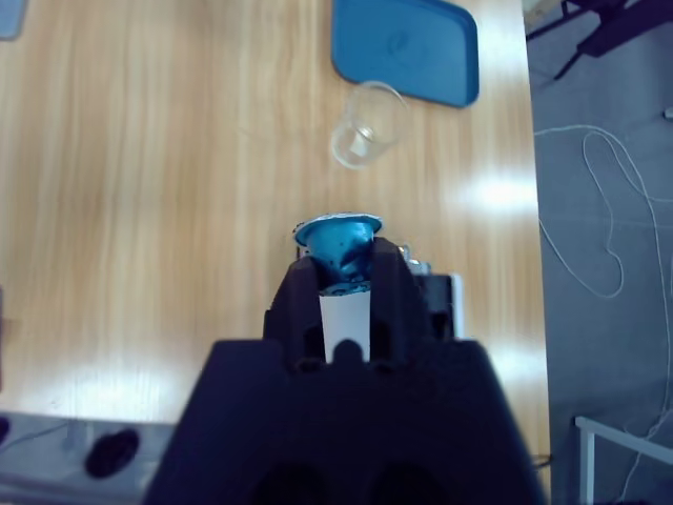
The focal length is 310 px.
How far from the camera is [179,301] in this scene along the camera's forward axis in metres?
0.34

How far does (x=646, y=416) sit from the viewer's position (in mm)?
1718

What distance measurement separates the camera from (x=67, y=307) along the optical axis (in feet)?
1.00

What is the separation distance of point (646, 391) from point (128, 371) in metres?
2.47

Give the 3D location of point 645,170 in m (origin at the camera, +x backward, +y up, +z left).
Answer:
(-1.855, 0.587, -1.828)

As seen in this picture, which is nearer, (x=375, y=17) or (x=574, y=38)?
(x=375, y=17)

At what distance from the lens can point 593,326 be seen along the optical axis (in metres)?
1.61

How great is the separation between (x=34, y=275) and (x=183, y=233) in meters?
0.14

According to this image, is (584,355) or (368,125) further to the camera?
(584,355)

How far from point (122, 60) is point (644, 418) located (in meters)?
2.61

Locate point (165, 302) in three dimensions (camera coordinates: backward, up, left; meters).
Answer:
(-0.335, -0.038, 0.193)

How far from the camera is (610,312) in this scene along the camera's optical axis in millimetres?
1659

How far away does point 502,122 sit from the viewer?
50.9 cm

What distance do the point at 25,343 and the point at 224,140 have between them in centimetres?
28.8

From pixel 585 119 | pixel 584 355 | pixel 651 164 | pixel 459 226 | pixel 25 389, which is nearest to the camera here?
pixel 25 389

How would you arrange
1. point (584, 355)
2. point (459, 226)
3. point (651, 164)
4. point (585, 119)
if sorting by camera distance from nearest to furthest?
point (459, 226) → point (584, 355) → point (585, 119) → point (651, 164)

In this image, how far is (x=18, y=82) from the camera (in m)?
0.30

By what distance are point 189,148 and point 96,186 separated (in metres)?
0.10

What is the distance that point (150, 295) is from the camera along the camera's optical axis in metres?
0.33

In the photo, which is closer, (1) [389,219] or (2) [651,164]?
(1) [389,219]

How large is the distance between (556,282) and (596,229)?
1.402 feet

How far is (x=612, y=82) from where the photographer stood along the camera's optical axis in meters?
1.82

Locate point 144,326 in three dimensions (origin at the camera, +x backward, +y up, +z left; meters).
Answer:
(-0.327, -0.062, 0.211)
